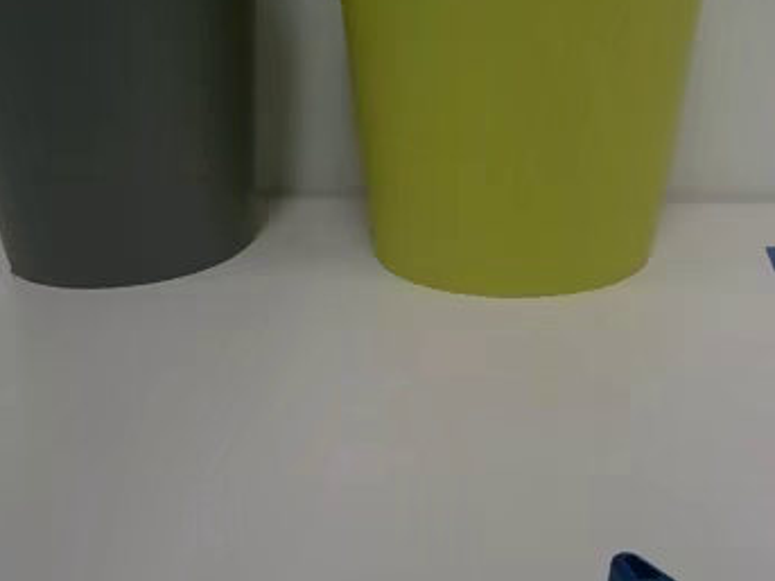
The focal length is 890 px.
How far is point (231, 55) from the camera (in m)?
0.49
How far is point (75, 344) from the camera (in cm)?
43.9
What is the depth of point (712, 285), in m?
0.45
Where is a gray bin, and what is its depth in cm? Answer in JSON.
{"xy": [102, 59], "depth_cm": 44.6}
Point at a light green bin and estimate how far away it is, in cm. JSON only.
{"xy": [520, 37], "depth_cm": 39.3}
